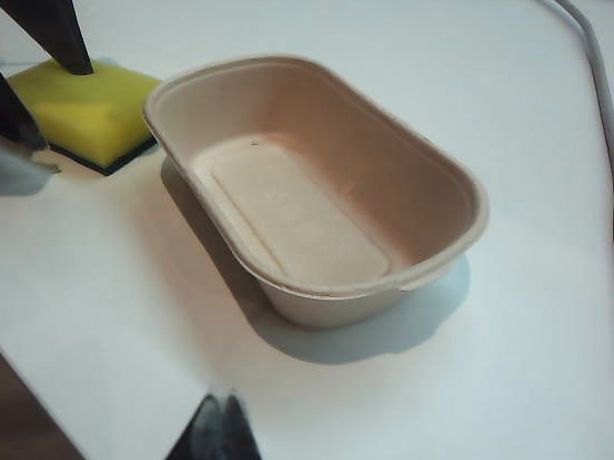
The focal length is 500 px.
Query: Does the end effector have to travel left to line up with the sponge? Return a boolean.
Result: true
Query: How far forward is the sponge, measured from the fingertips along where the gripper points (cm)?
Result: 22.3
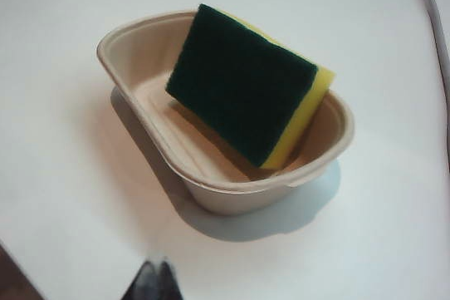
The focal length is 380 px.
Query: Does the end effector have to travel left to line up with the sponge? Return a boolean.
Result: false
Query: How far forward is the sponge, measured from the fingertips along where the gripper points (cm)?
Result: 15.3
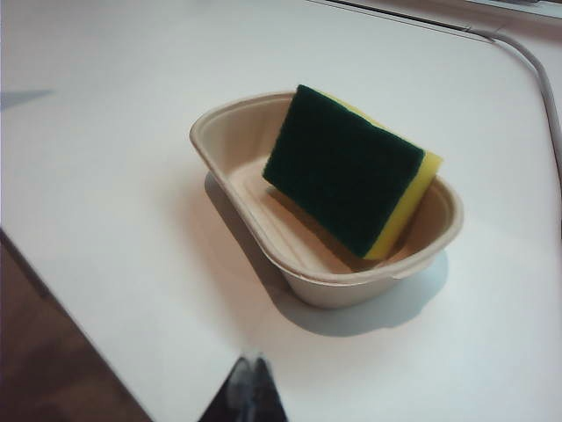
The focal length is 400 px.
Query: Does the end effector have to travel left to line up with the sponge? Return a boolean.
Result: false
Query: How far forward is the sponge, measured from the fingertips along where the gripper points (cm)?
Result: 15.4
